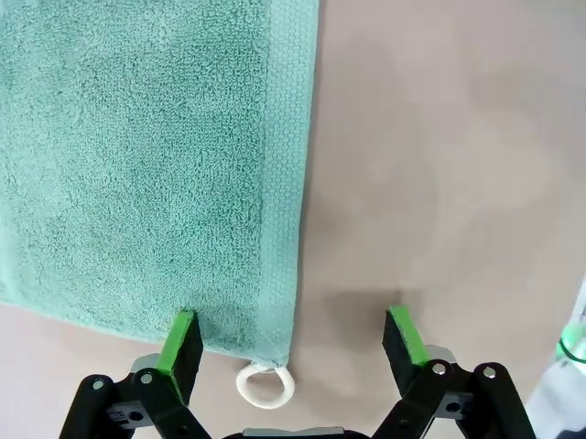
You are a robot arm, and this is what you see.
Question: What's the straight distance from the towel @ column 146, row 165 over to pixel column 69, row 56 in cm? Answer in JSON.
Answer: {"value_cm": 6.8}

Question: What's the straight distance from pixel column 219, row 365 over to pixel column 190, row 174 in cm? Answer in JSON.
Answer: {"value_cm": 9.8}

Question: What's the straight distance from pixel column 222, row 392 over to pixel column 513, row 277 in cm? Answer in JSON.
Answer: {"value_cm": 16.3}

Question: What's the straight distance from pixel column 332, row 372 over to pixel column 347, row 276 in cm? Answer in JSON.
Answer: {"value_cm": 5.6}

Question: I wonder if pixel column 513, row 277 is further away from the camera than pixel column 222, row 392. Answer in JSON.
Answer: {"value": false}

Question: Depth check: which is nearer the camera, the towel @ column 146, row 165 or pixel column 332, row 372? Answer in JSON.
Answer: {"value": "towel @ column 146, row 165"}

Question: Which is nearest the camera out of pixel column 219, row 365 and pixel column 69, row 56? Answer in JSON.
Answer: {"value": "pixel column 69, row 56"}

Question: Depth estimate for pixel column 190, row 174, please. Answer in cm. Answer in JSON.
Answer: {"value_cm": 12.8}

